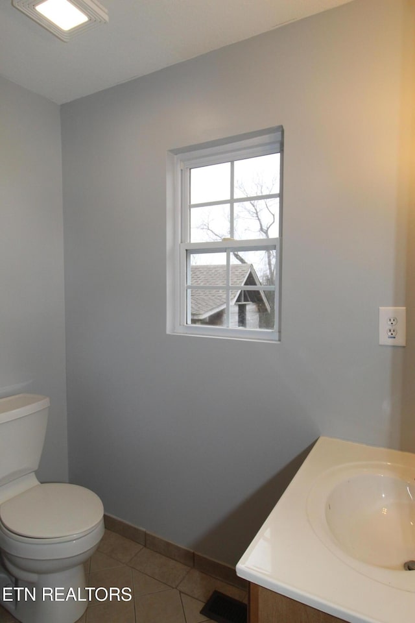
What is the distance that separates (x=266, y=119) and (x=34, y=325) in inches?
63.3

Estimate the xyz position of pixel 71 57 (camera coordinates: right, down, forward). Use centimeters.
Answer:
(-64, -120, 167)

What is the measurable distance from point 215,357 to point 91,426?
964 millimetres

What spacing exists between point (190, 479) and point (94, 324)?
39.4 inches

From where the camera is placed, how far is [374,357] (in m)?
1.33

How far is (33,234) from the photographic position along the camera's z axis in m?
2.00

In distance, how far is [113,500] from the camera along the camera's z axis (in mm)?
2062

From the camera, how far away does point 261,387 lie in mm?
1562

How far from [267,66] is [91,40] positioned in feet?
2.54

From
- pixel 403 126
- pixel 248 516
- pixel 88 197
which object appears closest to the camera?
pixel 403 126

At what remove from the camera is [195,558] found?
5.80 ft

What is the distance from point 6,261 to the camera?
1.86 m

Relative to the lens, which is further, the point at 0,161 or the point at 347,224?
the point at 0,161

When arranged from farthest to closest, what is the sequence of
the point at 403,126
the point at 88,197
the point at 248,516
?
the point at 88,197, the point at 248,516, the point at 403,126

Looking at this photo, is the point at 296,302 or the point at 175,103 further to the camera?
the point at 175,103

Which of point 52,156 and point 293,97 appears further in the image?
point 52,156

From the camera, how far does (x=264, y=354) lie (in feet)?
5.08

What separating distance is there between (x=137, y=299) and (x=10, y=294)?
67 cm

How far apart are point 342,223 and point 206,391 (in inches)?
37.8

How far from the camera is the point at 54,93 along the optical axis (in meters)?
1.99

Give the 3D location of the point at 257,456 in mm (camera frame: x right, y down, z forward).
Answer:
(225, 648, 1587)

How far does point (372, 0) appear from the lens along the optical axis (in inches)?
50.3

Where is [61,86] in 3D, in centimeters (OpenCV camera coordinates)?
(-79, -122, 192)
